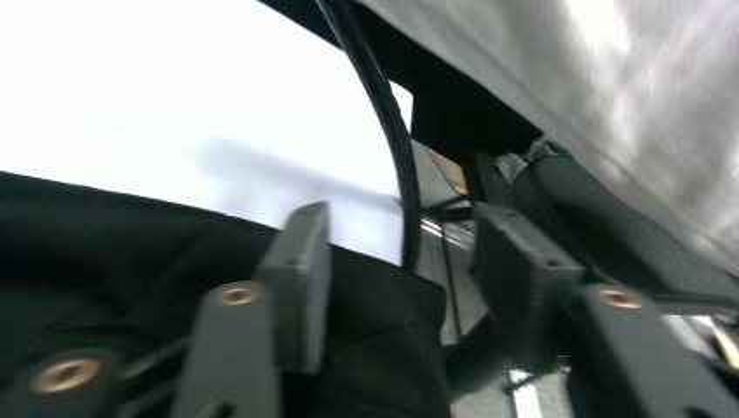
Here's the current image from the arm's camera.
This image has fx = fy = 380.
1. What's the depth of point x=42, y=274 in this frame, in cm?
roughly 10.3 cm
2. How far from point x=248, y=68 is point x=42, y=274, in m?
roughly 0.141 m
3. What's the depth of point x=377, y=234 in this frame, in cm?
roughly 18.3 cm
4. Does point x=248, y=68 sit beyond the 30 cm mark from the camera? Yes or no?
no
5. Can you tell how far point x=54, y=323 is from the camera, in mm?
roughly 80 mm
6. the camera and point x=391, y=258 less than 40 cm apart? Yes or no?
yes
